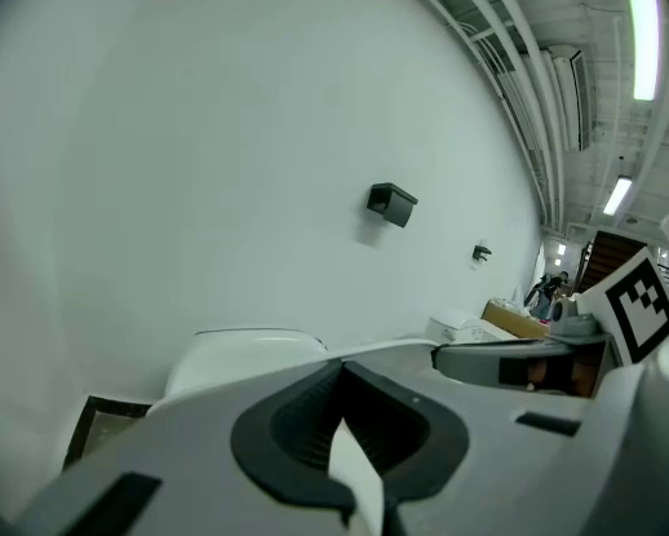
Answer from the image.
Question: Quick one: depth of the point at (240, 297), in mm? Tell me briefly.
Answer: From the lens, the point at (240, 297) is about 607 mm away.

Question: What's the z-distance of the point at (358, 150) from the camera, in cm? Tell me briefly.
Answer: From the viewpoint of this photo, the point at (358, 150) is 66.0 cm away.

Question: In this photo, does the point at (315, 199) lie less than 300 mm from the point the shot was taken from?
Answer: no

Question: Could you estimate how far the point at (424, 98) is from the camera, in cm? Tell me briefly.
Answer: The camera sees the point at (424, 98) at a depth of 73.2 cm.

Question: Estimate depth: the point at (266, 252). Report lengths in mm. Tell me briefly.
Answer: Relative to the camera, the point at (266, 252) sits at a depth of 611 mm.

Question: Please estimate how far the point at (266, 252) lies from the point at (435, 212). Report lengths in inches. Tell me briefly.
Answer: Straight-line distance, the point at (266, 252) to the point at (435, 212): 34.6 in.

